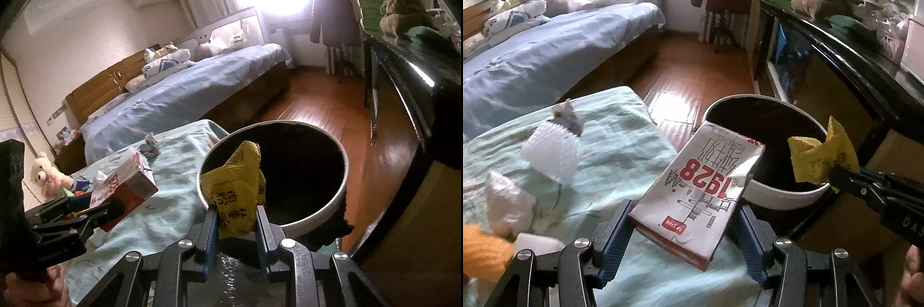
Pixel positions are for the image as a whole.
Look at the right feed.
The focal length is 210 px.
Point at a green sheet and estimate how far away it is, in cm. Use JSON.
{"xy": [611, 157], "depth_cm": 26.0}
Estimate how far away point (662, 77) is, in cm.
149.6
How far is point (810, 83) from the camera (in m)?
0.455
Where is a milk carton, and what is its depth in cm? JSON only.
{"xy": [699, 191], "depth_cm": 10.9}
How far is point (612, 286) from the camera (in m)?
0.150
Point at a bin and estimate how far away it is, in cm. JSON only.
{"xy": [780, 195], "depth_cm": 19.0}
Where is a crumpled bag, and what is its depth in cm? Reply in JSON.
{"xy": [506, 201], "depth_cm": 15.2}
